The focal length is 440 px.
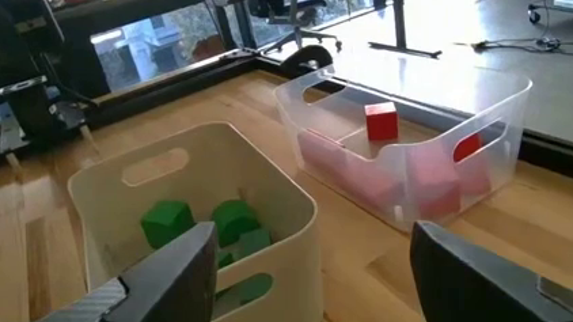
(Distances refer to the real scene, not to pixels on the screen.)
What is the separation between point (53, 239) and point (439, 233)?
424 millimetres

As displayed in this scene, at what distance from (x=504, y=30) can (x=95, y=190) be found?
3698 millimetres

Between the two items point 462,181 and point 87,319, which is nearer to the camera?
point 87,319

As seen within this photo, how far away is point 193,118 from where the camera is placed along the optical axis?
0.64 meters

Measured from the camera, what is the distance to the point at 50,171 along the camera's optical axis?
0.57 m

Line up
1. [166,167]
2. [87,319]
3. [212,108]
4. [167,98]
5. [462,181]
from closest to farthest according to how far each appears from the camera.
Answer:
[87,319]
[462,181]
[166,167]
[212,108]
[167,98]

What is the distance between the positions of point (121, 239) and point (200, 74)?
0.47 m

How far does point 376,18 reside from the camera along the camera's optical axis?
14.256 feet

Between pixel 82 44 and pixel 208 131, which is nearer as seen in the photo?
pixel 208 131

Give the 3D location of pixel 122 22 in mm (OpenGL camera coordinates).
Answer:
(-388, 328, -1034)

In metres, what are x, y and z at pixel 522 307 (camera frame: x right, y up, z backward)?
(0.035, -0.022, -0.066)

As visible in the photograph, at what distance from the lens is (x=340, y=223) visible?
364 mm

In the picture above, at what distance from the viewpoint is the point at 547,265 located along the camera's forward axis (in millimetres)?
290

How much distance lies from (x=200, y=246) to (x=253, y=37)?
3.75 m

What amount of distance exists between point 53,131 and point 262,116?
1.034 ft

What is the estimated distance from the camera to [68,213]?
46.6cm

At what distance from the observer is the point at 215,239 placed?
3.90 inches

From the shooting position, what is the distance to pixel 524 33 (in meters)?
3.29

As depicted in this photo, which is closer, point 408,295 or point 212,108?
point 408,295

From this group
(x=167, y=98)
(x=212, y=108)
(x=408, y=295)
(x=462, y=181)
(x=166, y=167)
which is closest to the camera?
(x=408, y=295)

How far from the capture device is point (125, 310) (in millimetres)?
63

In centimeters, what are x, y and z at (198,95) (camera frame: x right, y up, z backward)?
(-14.6, 10.9, -73.2)

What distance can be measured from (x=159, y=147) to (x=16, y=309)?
0.17 m
